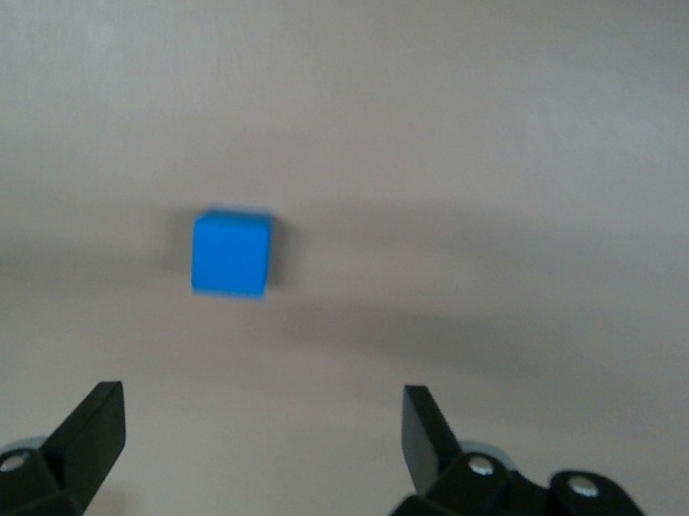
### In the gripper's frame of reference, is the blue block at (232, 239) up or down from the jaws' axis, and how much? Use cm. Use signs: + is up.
3.1

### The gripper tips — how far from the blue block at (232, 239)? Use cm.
16.7

